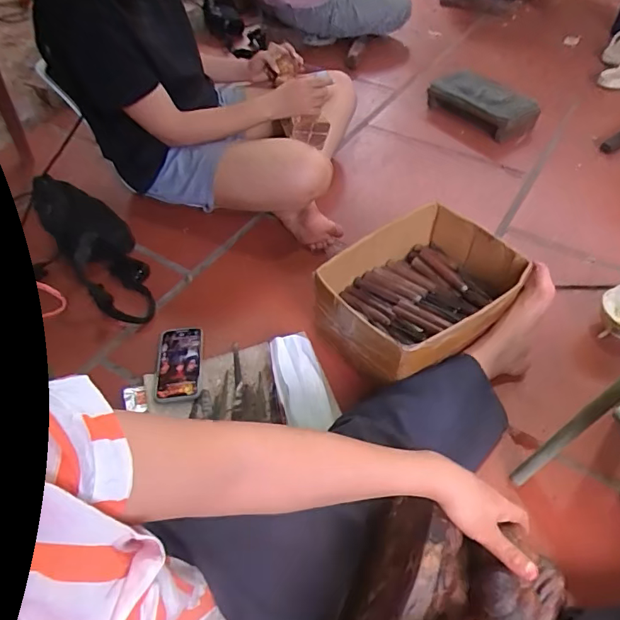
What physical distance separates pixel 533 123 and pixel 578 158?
5.95 inches

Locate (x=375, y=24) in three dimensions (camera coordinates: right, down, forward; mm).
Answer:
(221, -968, 1651)

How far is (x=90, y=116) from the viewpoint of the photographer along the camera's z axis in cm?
97.3

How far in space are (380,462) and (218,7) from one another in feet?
5.44

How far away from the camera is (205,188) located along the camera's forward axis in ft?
3.29

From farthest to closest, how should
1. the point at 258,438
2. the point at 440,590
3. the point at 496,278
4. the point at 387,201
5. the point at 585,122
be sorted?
the point at 585,122 → the point at 387,201 → the point at 496,278 → the point at 440,590 → the point at 258,438

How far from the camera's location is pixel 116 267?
0.97 m

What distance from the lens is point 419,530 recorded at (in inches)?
18.56

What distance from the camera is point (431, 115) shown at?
4.587ft

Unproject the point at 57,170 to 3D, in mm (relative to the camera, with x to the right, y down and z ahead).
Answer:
(-567, -314, 1095)

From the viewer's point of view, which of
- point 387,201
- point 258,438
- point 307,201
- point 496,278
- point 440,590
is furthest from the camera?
point 387,201

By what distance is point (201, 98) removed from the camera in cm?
105.0

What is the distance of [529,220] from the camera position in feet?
3.67

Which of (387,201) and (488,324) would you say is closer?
(488,324)

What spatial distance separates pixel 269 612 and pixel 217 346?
0.50m

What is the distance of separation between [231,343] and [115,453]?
59.7 centimetres

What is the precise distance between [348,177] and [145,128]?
1.593 ft

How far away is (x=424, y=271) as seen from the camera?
95.0 centimetres

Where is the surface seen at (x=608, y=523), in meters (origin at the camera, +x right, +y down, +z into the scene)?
(0.433, 0.309, 0.707)

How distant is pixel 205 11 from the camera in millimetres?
1588

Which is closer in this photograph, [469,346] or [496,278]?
[469,346]

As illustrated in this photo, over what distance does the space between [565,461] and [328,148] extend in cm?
84.6

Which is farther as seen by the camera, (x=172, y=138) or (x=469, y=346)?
(x=172, y=138)
